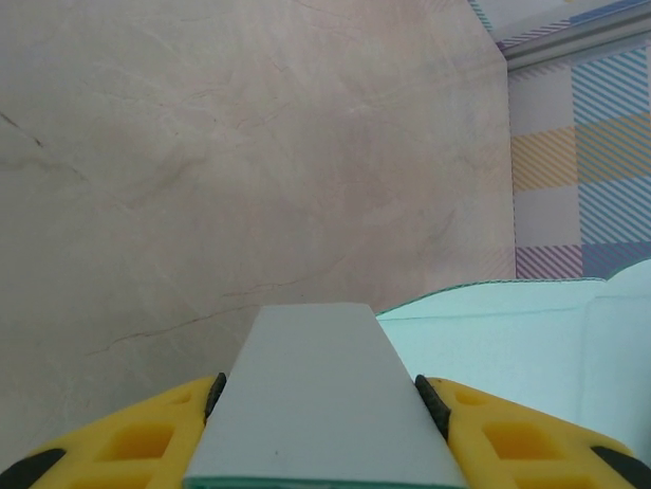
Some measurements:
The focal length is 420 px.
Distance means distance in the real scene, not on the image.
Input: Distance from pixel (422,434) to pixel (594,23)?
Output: Looks like 70.2 centimetres.
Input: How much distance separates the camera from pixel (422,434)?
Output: Close to 6.8 centimetres.
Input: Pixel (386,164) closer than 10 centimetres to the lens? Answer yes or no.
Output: No
